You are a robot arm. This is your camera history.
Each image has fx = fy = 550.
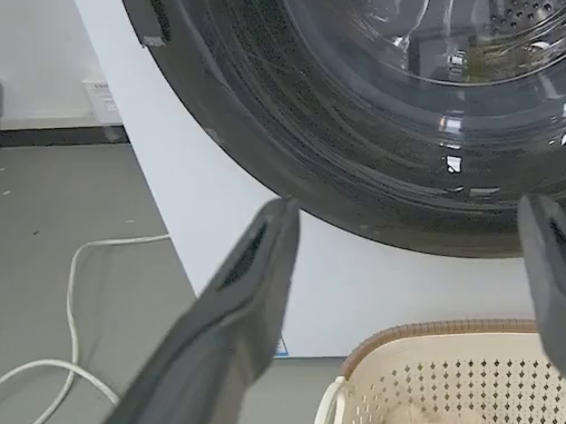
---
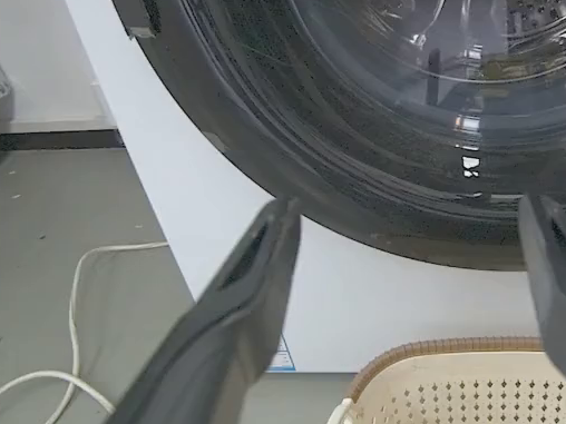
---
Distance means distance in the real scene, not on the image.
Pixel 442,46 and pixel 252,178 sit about 173 mm from each other.
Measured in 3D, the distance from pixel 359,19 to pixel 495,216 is 175 mm.
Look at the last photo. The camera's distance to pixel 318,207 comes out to 418 mm.
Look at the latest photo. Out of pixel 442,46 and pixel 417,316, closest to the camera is pixel 442,46.
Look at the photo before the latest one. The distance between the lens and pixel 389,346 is 514 mm.
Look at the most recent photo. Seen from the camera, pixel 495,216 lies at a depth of 379 mm.
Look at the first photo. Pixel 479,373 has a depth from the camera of 523 mm.
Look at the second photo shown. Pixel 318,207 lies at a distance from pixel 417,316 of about 184 mm.
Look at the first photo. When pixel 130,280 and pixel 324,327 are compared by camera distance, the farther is pixel 130,280.
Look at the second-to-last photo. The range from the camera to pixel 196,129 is 485 mm.
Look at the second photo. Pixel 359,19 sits 385 mm from the camera.
